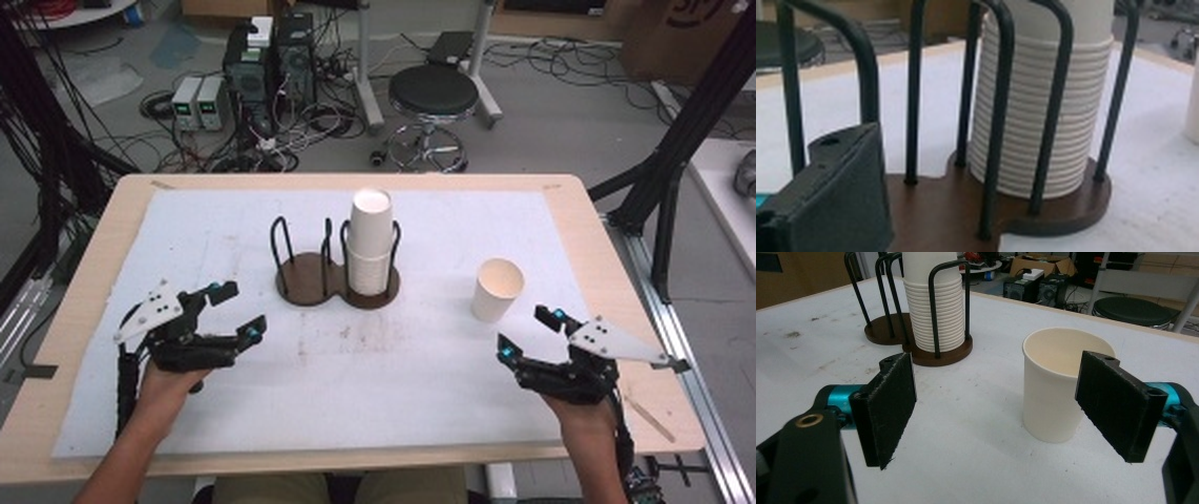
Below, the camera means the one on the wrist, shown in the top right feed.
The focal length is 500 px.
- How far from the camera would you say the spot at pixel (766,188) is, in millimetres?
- It's 303mm away.
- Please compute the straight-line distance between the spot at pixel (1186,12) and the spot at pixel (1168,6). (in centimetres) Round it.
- About 27cm.
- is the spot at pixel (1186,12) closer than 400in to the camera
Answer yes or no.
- Yes.
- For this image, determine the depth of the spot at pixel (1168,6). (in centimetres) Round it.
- 405cm from the camera.
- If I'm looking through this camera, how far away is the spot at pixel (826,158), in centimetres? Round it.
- 9cm, roughly.
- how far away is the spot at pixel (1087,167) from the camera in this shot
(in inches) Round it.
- The spot at pixel (1087,167) sits about 13in away.
